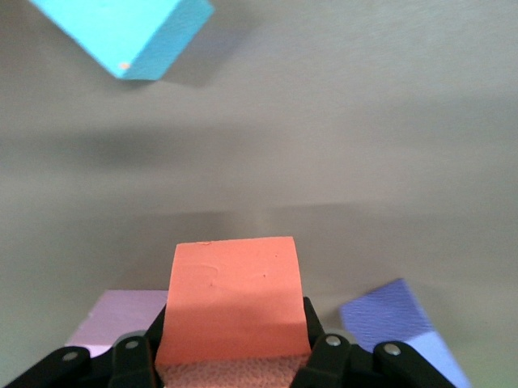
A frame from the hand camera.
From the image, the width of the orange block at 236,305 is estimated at 0.057 meters.
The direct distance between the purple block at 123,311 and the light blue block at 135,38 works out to 0.196 meters.
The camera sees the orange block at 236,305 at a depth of 0.128 meters.
